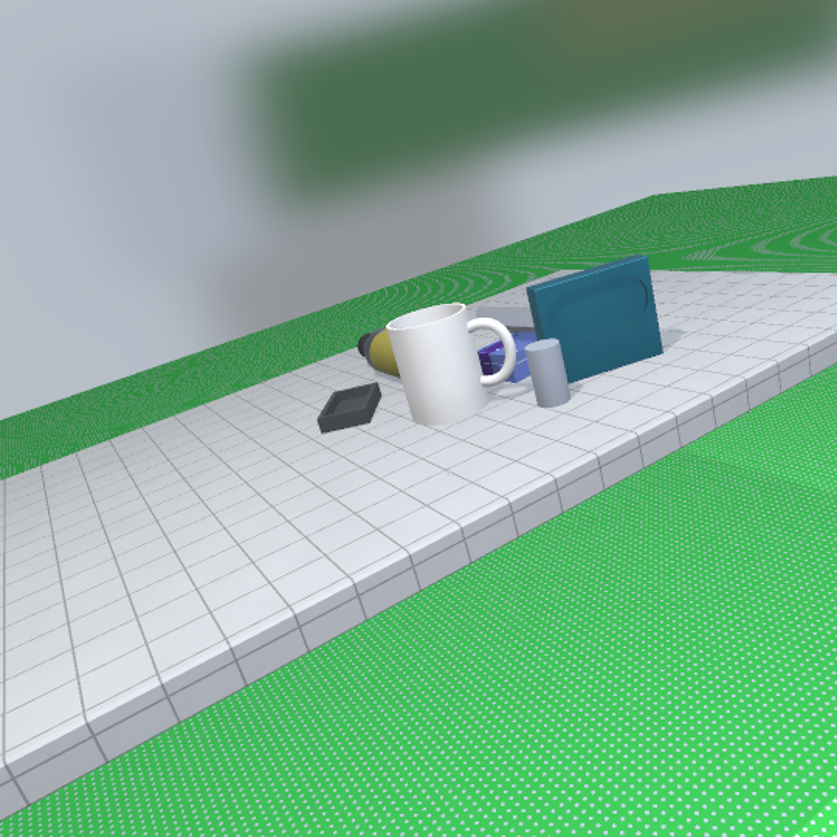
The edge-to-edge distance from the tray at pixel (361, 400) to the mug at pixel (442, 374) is 4 centimetres.
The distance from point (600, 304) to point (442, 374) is 16 centimetres.
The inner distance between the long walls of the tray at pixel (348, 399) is 4 centimetres.
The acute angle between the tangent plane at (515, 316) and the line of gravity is 29°.
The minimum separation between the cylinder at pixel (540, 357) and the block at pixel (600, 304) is 2 centimetres.
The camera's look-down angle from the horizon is 19°.
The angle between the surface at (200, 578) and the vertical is 90°.
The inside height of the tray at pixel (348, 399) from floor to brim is 1 centimetre.
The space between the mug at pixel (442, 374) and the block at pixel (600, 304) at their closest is 3 centimetres.
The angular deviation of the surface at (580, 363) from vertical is 0°.
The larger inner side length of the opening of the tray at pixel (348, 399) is 7 centimetres.
